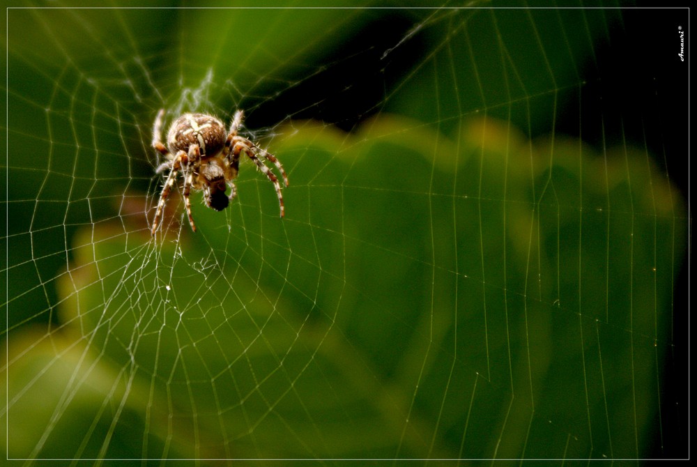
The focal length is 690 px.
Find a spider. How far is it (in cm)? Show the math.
Position in the image: (208, 160)
Endpoints: (153, 146), (284, 173)
Apparent size = √((284 - 153)² + (173 - 146)²) = 134 px
True size ≈ 1.9 cm
Depth = focal length × true size / apparent size = 690 × 1.9 / 134 = 9.8 cm
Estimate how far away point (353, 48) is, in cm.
7.8
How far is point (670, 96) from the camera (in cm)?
8.0
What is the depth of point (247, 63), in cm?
7.9
